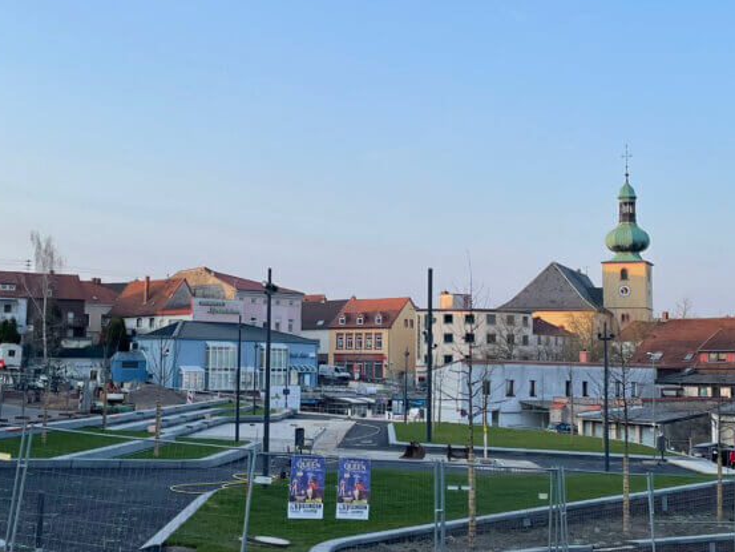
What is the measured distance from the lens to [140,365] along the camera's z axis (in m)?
78.4

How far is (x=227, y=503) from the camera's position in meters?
20.8

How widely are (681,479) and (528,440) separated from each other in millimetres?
12060

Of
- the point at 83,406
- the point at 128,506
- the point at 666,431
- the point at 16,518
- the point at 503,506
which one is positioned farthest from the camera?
the point at 666,431

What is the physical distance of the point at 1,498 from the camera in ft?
61.8

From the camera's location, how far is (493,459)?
34.8 m

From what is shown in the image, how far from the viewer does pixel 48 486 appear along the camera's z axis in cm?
1910

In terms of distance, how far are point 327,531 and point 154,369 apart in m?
58.6

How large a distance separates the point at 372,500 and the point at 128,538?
6.93m

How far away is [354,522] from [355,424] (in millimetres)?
30123

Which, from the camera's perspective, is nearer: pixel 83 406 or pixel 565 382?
pixel 83 406

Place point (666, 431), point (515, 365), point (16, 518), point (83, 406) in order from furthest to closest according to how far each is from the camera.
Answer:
point (515, 365) > point (666, 431) > point (83, 406) > point (16, 518)

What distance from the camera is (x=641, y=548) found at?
19.2 meters

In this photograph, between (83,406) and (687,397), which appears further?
(687,397)

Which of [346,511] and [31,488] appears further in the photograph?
[31,488]

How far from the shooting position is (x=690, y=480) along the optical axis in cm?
3244

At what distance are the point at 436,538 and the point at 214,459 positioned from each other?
599 inches

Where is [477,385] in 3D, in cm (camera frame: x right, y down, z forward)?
(665, 655, 6226)

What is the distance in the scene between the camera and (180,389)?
224 ft

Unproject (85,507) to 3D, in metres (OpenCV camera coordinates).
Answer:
(-4.83, 3.95, 17.61)

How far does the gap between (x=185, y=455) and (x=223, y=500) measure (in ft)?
29.6

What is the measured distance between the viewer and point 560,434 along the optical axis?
51.6m

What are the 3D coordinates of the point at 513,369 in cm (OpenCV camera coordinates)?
(1028, 651, 7263)
